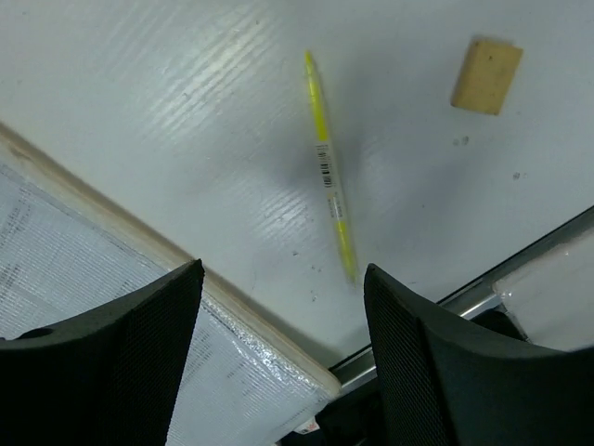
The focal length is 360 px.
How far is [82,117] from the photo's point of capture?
203 mm

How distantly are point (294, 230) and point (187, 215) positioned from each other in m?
0.067

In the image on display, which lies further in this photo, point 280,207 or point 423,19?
point 280,207

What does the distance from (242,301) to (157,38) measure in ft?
0.539

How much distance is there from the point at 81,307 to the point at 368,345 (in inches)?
8.03

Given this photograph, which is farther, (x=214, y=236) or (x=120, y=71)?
(x=214, y=236)

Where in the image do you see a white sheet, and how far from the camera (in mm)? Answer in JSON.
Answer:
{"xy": [83, 269], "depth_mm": 238}

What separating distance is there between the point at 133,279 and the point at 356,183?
0.516ft

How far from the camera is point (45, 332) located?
77 millimetres

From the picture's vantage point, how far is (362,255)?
0.760 feet

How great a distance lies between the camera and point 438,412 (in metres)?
0.070

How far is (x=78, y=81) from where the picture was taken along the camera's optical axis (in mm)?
195

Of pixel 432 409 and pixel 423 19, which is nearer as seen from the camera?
pixel 432 409

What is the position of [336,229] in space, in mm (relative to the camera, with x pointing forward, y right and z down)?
(225, 25, 2)

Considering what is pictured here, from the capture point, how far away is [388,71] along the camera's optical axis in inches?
7.41

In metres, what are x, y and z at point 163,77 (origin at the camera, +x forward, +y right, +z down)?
(0.193, -0.071, -0.079)

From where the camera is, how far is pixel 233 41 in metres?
0.185

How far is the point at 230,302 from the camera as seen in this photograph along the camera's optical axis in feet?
0.793
